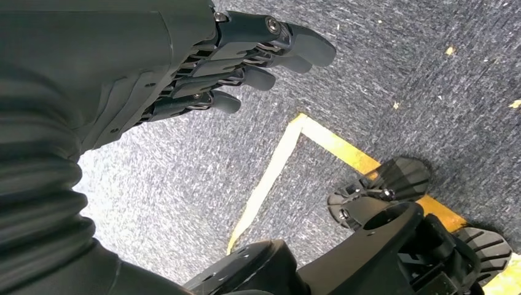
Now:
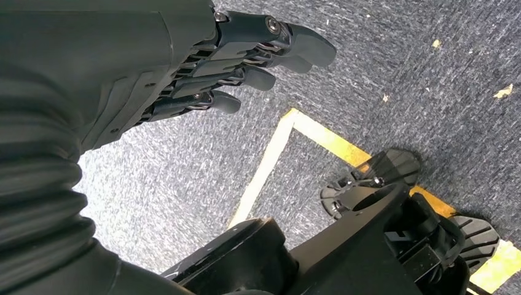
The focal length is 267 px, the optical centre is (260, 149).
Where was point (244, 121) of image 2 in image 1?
[251, 125]
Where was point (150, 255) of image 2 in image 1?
[156, 255]
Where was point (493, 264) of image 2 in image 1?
[505, 278]
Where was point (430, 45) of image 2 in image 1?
[443, 52]
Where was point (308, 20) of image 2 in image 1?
[318, 25]
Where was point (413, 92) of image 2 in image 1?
[424, 100]
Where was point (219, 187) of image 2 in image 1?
[225, 189]
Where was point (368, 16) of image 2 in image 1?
[379, 22]
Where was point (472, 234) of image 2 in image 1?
[483, 246]
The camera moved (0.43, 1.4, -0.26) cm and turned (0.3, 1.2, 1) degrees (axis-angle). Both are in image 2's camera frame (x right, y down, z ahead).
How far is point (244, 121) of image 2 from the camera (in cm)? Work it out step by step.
Match in image 1: (251, 125)
Lens distortion: small
With the camera's turn undone = (251, 125) rotated by (-0.3, -1.2, -1) degrees = (245, 127)
Parallax in y = 127 − 121 = 6 px, too small to triangulate
Depth by eye ≈ 68.8 cm
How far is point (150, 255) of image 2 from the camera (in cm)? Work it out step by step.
Match in image 1: (156, 255)
Lens distortion: small
With the camera's turn undone = (156, 255) rotated by (-0.3, -1.2, -1) degrees = (151, 259)
Parallax in y = 259 − 255 = 4 px, too small to triangulate
Depth by eye ≈ 96.3 cm
